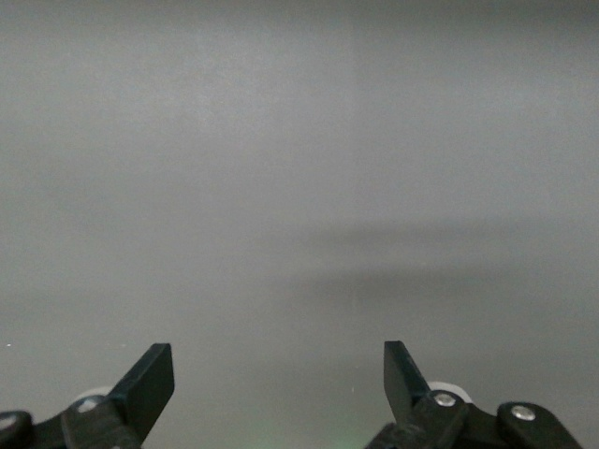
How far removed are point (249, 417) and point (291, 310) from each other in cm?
21.3

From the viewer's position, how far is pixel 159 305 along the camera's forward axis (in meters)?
0.57

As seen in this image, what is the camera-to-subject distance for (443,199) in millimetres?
542

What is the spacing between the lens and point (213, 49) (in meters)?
0.49

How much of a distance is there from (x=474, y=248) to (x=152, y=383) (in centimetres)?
53.6

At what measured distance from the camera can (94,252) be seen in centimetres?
55.0

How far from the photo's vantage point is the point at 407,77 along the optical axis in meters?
0.50

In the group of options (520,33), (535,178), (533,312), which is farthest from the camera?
(533,312)

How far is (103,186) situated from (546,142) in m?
0.65

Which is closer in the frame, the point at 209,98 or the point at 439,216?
the point at 209,98

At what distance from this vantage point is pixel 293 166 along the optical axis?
52.8 cm

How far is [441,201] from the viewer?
0.54 metres

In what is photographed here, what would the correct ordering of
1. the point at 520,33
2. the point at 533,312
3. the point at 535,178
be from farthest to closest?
1. the point at 533,312
2. the point at 535,178
3. the point at 520,33

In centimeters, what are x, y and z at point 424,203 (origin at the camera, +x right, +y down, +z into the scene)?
(18.3, -3.8, 54.3)

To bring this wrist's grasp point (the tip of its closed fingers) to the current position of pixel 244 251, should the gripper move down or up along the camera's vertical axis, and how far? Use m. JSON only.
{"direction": "up", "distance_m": 0.028}

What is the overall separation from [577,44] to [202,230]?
0.59 meters

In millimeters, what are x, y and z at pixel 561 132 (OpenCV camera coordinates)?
(376, -140, 523)

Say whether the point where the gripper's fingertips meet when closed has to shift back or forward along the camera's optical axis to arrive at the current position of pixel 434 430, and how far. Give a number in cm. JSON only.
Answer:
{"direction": "back", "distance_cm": 7.2}

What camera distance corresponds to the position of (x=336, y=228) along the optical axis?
549 millimetres

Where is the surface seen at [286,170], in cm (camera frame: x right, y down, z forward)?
(-2.3, -8.4, 52.9)

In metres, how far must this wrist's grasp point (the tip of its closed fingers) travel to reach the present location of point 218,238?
0.41

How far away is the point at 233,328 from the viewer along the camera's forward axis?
583mm

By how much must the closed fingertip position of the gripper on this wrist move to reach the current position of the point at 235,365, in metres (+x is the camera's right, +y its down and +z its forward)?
(-0.100, 0.164, 0.433)

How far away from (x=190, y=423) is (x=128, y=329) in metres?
0.20

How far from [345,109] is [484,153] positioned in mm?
214

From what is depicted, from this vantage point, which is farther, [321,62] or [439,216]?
[439,216]

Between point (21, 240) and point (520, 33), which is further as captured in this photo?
point (21, 240)
